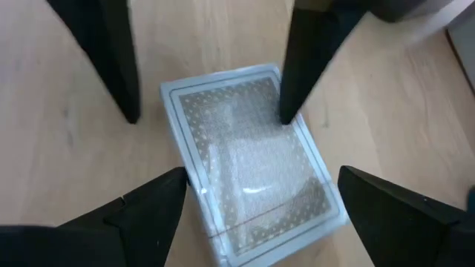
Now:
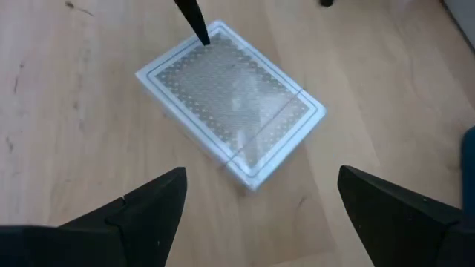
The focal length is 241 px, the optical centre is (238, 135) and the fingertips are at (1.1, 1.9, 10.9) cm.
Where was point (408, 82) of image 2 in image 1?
[422, 129]
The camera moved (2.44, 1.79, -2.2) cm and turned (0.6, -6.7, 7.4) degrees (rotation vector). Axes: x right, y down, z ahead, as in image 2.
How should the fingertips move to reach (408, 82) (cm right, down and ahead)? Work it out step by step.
Match in image 1: (422, 129)
Lens distortion: small
Corrected for the turn = (422, 129) rotated by (-0.6, 6.7, -7.4) degrees = (468, 103)
Parallax in x = 468 − 408 = 60 px
Pixels from centre = 468 − 238 = 230 px
Depth = (focal length × move right − pixels from centre × move ahead) ÷ parallax = (241 × 2.44 − 230 × (-2.2)) ÷ 60 = (588.04 − (-506)) ÷ 60 = 1094.04 ÷ 60 = 18.2 cm
Right of the camera ≈ 13.0 cm
Down from the camera ≈ -4.0 cm
From the fingertips = (right, down, depth) − fingertips = (13.0, -4.0, 18.2) − (1.1, 1.9, 10.9) = (11.9, -5.9, 7.3) cm
Between the fingers? no
